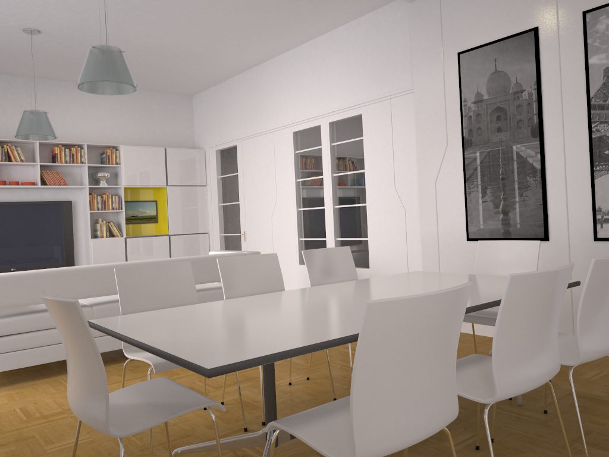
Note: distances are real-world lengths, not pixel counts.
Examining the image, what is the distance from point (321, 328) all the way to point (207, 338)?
439mm

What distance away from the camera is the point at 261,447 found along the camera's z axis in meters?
2.69

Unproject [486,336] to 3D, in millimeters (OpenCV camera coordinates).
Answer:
(1670, 1094, 4847)

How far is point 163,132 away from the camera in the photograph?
9.25 metres

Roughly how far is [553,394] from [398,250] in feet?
12.1

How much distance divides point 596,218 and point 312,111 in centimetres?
387

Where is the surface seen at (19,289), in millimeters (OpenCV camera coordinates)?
(-2175, 550, 4031)

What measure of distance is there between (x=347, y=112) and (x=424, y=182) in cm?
161

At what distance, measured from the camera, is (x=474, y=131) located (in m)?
4.85

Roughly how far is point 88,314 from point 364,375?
3495 mm

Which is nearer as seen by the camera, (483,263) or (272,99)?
(483,263)

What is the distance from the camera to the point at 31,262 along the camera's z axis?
7.73 metres

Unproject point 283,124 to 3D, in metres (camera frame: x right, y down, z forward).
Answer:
(-0.30, -1.31, 7.44)

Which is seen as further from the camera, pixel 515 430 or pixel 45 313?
pixel 45 313

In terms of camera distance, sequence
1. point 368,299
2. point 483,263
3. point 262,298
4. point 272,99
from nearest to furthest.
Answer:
point 368,299 < point 262,298 < point 483,263 < point 272,99

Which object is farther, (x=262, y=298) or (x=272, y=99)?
(x=272, y=99)

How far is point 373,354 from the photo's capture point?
146 centimetres

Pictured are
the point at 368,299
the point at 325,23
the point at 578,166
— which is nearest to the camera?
the point at 368,299

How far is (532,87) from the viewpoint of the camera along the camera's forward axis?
4.41 metres

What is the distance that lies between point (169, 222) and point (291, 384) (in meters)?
5.68

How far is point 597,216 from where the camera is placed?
404cm

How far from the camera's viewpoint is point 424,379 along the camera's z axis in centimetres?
161

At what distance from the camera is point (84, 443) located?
9.37 feet
